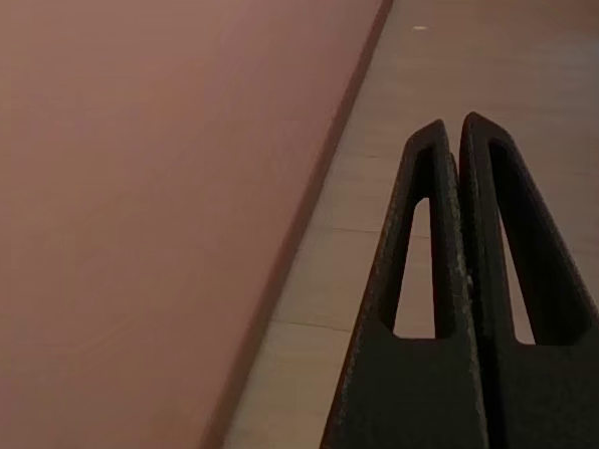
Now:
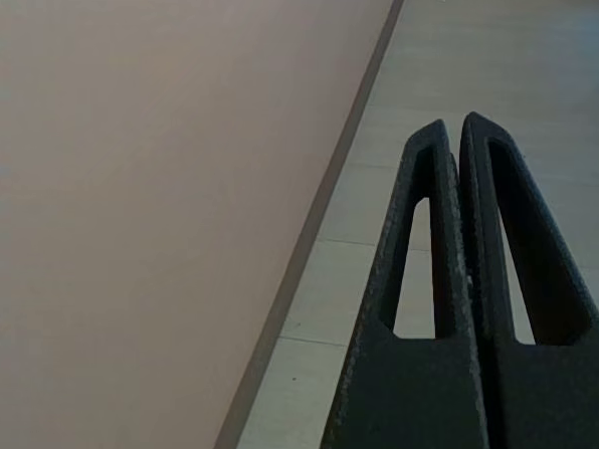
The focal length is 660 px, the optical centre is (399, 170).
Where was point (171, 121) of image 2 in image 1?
[43, 254]
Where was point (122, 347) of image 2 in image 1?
out of view
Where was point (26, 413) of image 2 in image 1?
out of view
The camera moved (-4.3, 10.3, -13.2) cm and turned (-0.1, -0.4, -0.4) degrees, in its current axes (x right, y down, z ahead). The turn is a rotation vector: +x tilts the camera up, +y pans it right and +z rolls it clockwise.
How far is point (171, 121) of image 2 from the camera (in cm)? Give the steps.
In image 1: (43, 254)
Lens distortion: small
Without the rotation = (43, 254) rotated by (0.1, 0.4, 0.4) degrees = (48, 250)
Disparity in y = 250 - 121 = 129 px
Pixels from centre = 250 - 170 = 80 px
Depth = (focal length × move down - pixels from centre × move ahead) / disparity = (660 × 10.3 - 80 × (-13.2)) / 129 = (6798 - (-1056)) / 129 = 7854 / 129 = 60.9 cm
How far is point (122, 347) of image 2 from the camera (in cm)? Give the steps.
In image 1: out of view, so can't triangulate
Estimated depth ≈ 54.9 cm
